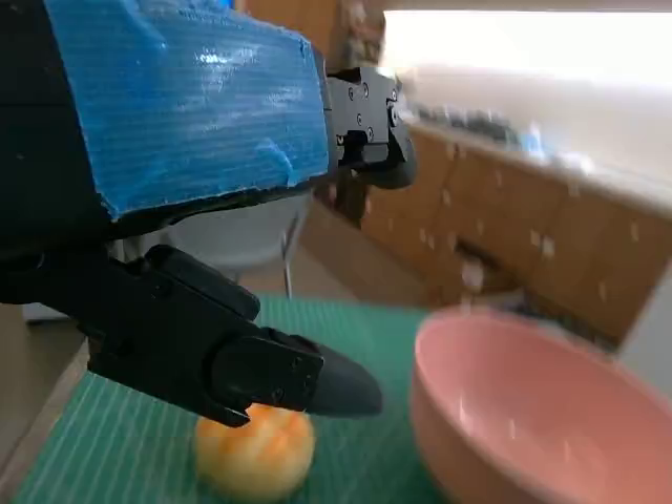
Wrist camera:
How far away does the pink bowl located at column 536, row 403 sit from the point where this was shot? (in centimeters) 36.1
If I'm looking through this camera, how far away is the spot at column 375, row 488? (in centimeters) 28.0
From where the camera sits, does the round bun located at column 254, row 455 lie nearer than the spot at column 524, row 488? No.
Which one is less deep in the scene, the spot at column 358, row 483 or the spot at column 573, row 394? spot at column 358, row 483
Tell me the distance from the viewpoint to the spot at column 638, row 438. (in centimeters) 30.1
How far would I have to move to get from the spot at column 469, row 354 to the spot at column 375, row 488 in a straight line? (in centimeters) 14.6
